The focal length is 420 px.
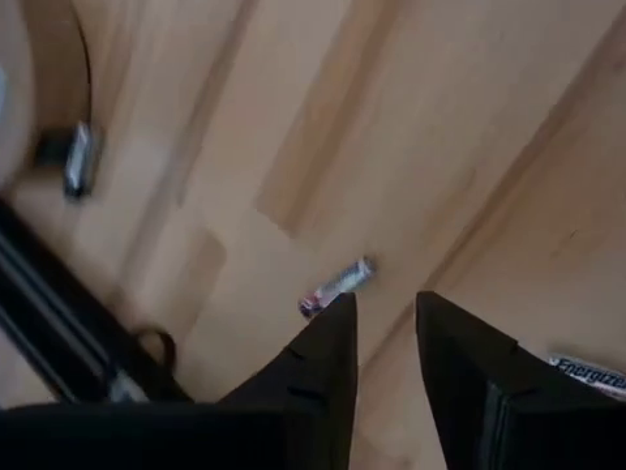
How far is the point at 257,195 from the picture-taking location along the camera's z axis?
0.707 feet

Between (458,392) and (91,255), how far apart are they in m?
0.279

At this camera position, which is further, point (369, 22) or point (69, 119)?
point (69, 119)

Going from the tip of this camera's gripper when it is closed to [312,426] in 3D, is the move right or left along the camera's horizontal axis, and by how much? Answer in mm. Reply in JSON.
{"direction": "left", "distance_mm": 18}

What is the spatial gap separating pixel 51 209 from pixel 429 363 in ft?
0.995

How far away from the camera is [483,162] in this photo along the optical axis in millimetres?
159

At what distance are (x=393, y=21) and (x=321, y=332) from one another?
14.0 centimetres

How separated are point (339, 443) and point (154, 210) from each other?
0.703ft

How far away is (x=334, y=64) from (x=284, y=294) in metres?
0.112

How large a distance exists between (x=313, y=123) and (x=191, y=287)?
4.79 inches

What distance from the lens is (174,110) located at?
23.5 centimetres

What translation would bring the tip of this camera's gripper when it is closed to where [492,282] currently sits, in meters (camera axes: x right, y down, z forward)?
(0.054, -0.001, 0.055)

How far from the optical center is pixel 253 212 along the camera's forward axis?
21.8 cm

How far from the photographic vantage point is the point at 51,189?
30.2 cm

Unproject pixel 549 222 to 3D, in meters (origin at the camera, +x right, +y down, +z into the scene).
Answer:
(0.088, -0.005, 0.150)

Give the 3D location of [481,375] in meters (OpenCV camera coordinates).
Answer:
(0.026, 0.022, 0.063)

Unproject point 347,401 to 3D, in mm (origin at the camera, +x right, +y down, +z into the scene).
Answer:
(7, 31, 78)

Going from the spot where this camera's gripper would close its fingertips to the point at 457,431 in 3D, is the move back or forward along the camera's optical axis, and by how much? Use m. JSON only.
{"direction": "back", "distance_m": 0.033}

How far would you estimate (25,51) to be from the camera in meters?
0.240

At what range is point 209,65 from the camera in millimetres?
218

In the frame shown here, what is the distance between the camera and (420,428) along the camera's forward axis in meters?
0.189

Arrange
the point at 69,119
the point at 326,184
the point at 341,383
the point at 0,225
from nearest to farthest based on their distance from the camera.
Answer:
the point at 341,383 < the point at 326,184 < the point at 69,119 < the point at 0,225

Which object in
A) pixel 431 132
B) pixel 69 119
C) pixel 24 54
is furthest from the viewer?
pixel 69 119

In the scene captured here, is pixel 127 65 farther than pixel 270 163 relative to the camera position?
Yes

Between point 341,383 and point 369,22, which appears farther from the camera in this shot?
point 369,22

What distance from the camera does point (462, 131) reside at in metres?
0.161

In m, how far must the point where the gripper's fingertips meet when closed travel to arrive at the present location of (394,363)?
0.094
